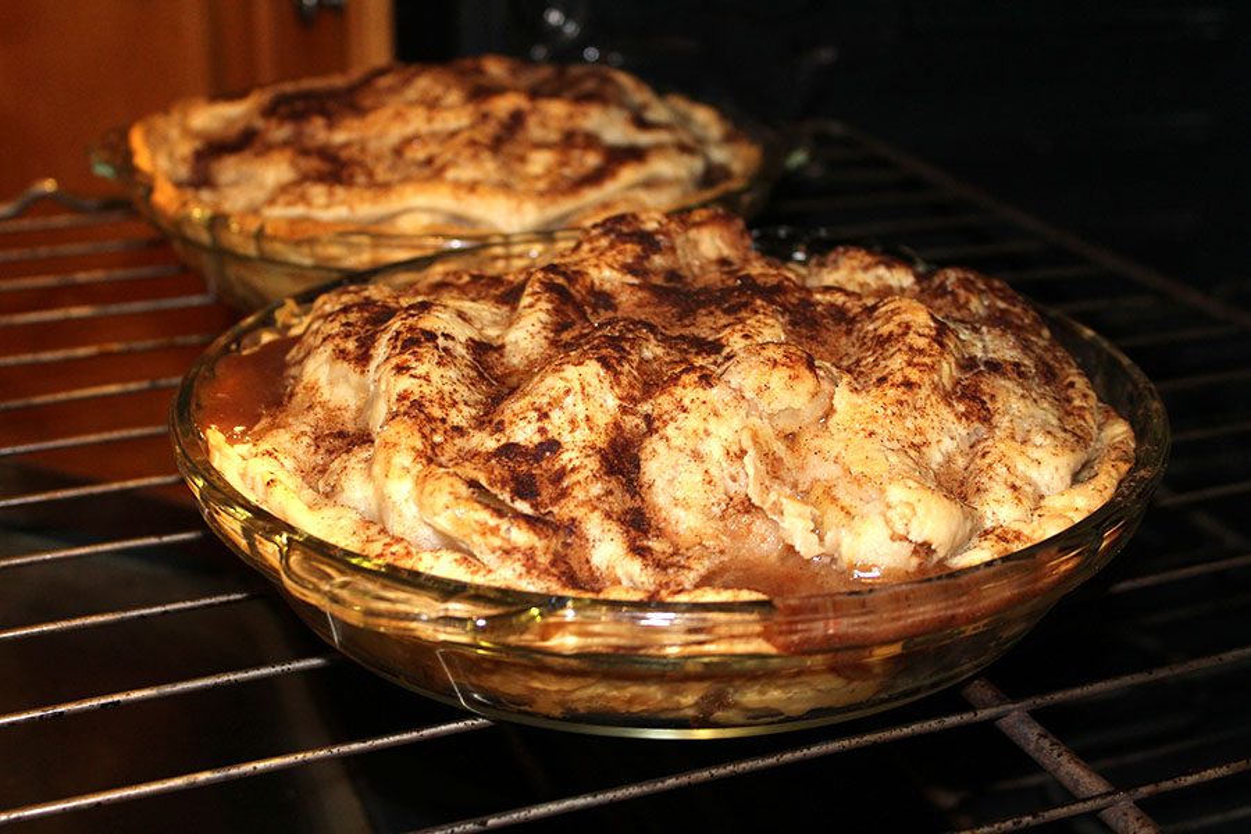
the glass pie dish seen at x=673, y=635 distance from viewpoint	47 centimetres
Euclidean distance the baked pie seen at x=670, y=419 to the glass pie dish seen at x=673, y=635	7 centimetres
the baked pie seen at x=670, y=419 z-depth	52 centimetres
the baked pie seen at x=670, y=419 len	23 centimetres
